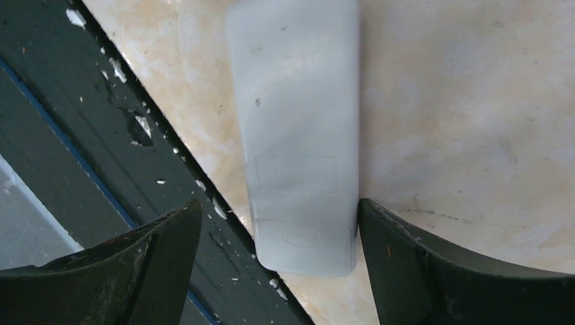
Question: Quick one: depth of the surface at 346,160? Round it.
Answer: 5 in

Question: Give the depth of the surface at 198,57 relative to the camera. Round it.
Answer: 6 in

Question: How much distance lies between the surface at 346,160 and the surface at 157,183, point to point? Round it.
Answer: 5 in

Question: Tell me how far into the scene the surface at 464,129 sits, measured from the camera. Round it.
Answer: 5 in

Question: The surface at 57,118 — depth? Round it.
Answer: 7 in

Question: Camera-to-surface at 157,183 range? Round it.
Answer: 7 in

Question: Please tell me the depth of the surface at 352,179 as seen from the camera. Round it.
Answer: 5 in

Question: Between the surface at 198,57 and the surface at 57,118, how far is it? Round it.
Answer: 4 in

